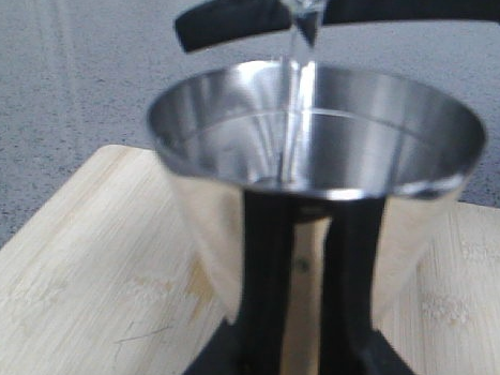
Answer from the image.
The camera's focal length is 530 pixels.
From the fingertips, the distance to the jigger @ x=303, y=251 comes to 6.4 centimetres.
